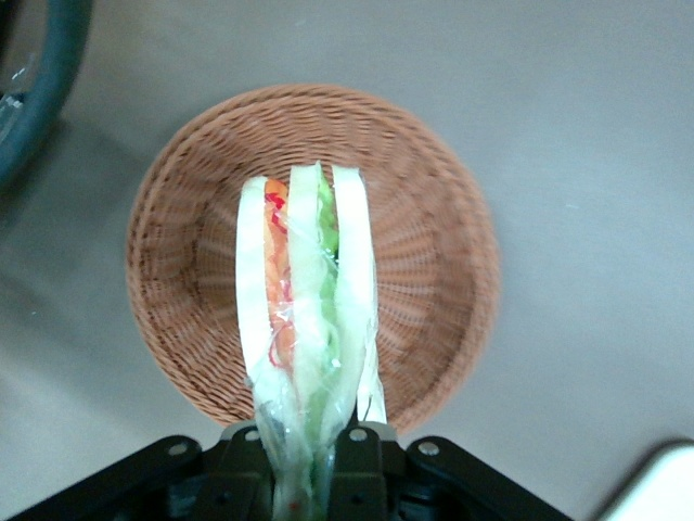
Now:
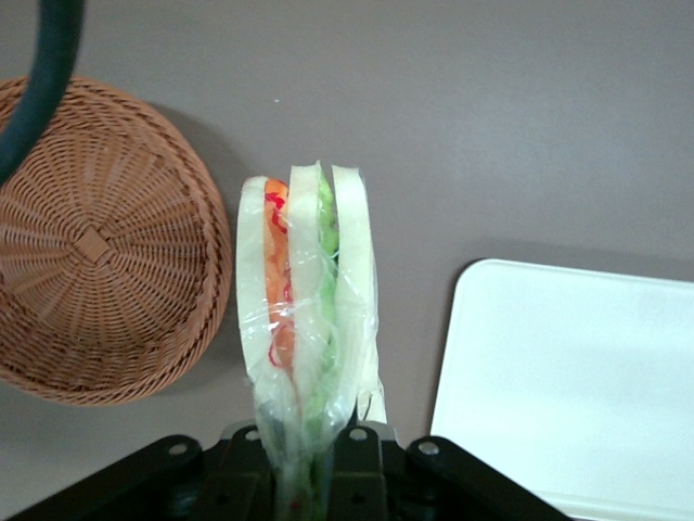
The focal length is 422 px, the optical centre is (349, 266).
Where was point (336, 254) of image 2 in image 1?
moved
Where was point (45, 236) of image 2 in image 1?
hidden
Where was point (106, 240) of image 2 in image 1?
hidden
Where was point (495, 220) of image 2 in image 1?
out of view
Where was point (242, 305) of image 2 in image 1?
moved
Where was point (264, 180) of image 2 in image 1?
moved
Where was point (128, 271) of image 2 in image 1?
hidden
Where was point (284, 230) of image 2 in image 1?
moved
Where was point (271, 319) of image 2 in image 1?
moved
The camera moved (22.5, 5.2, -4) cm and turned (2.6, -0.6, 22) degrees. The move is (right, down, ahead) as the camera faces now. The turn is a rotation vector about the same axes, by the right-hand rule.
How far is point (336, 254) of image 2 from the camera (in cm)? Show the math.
Match in image 1: it moved, so can't triangulate
Depth by eye ≈ 14.2 cm
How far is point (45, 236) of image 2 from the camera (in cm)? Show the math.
Match in image 1: hidden, so can't triangulate
Depth by eye ≈ 40.3 cm
